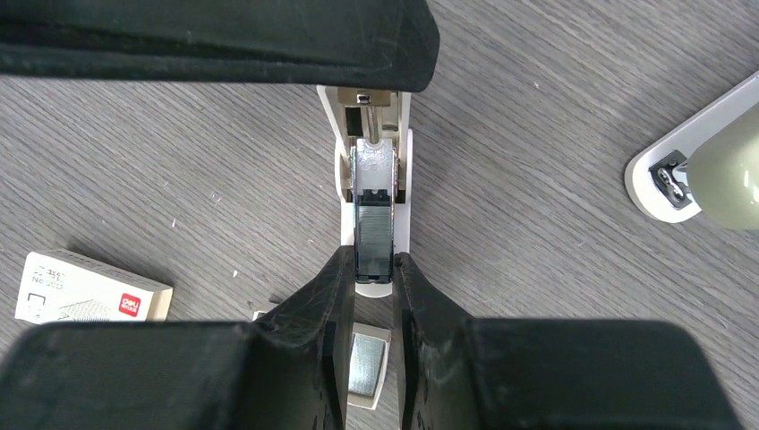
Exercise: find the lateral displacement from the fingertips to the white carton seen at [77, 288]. Just about 122 mm to the left.
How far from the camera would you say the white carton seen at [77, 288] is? Its depth is about 157 mm.
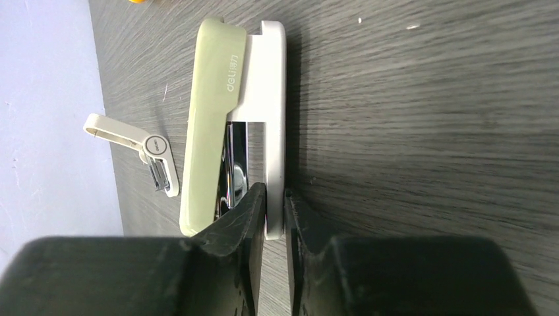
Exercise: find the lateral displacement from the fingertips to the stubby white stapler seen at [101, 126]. Just about 171 mm to the left.
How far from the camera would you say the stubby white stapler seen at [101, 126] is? Its depth is about 274 mm.
